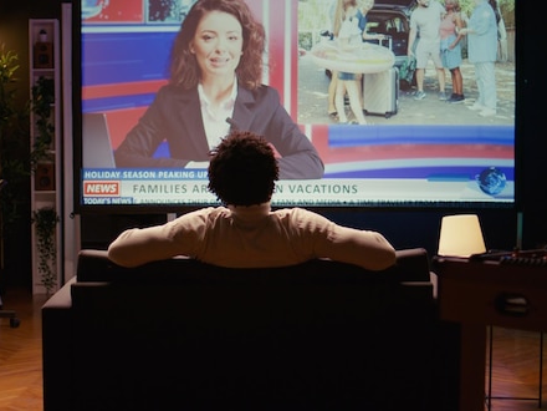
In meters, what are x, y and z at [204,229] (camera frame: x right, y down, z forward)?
(-0.20, 0.07, 2.77)

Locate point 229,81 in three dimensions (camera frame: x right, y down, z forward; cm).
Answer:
(-26, -73, 556)

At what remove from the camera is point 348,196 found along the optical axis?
561cm

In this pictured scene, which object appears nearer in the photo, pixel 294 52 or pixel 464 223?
pixel 464 223

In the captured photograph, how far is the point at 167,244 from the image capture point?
2.73m

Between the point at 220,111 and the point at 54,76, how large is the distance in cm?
168

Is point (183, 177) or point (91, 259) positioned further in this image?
point (183, 177)

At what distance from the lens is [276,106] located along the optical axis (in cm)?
558

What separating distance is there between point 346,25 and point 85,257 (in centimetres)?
317

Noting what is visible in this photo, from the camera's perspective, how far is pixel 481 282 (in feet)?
8.77

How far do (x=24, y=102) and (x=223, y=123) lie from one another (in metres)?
2.16

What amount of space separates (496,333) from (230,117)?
200 centimetres

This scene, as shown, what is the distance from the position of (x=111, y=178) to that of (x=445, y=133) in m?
2.00

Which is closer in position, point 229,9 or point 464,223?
point 464,223

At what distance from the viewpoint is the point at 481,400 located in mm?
2726

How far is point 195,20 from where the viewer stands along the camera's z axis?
5520 millimetres

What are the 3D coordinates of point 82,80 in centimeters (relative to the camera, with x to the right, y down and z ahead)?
(-112, -73, 550)

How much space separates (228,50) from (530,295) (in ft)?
10.9

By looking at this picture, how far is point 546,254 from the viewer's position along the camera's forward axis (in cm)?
285

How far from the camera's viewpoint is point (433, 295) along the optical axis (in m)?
2.84

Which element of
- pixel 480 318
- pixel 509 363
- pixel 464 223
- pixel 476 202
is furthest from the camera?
pixel 476 202

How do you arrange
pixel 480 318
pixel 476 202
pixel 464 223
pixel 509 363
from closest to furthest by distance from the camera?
pixel 480 318 → pixel 464 223 → pixel 509 363 → pixel 476 202

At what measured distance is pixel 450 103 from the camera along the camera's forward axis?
561 cm
